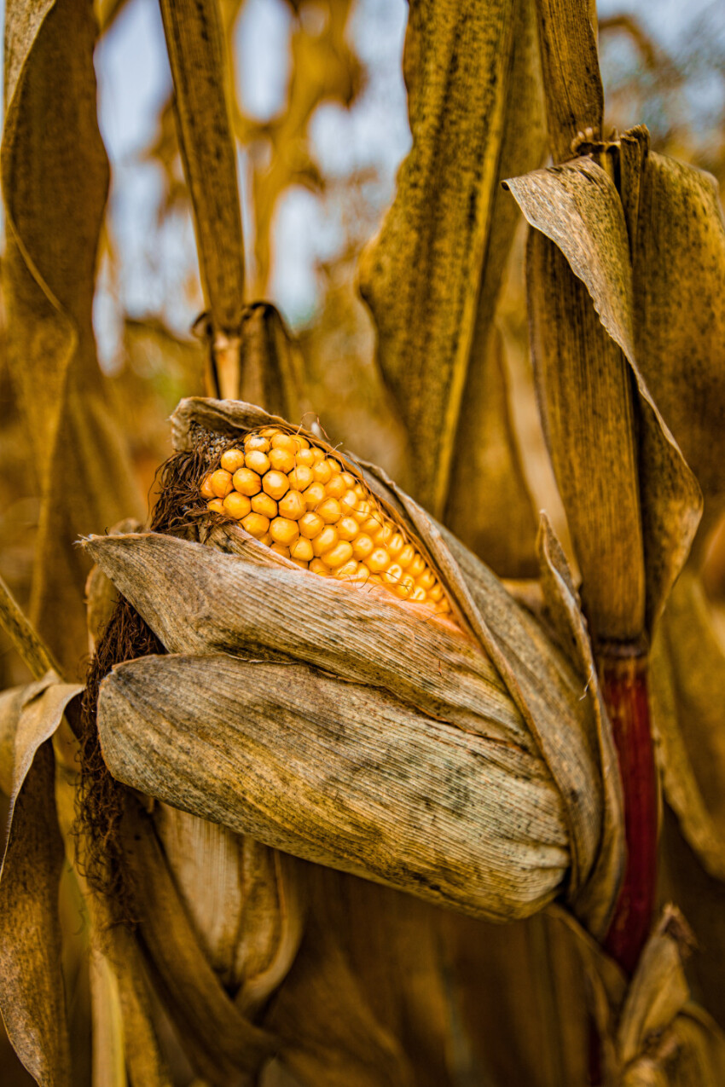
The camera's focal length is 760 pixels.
(1) i wonder if the shriveled husk at (365, 718) is wider than 58 mm
[a] Yes
[b] No
Solution: a
(2) What's the span of the shriveled husk at (365, 718) along its longest direction?
[a] 22 mm
[b] 46 mm
[c] 196 mm
[d] 95 mm
Solution: c
(3) Where along the depth axis is the reddish stalk, counting from the camera?
[a] 653 mm
[b] 1397 mm
[c] 305 mm
Solution: c
(4) From the camera, how far is the corn cob?
[a] 176 mm
[b] 251 mm
Solution: b
